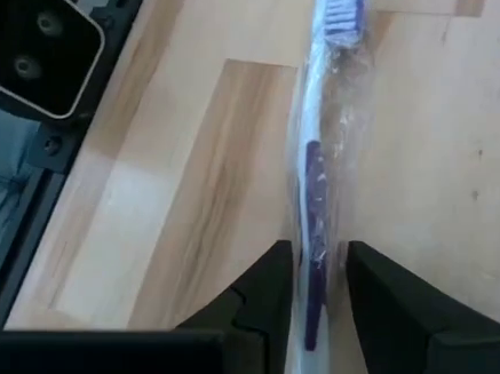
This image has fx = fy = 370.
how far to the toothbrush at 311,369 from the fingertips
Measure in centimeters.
About 3 centimeters from the toothbrush at 311,369.
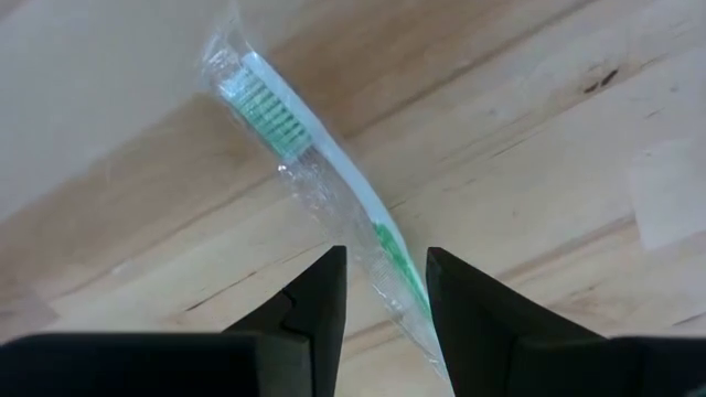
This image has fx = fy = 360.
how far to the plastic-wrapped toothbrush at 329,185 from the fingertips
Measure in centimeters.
About 3 centimeters from the plastic-wrapped toothbrush at 329,185.
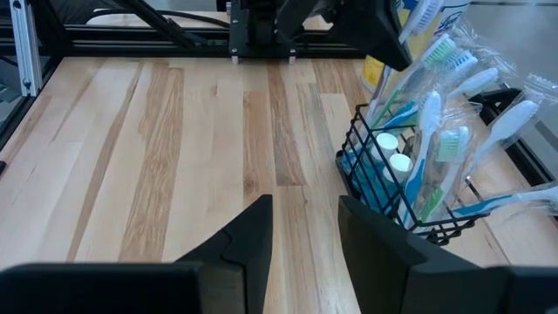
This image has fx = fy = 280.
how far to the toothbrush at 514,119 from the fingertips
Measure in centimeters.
About 18 centimeters from the toothbrush at 514,119.
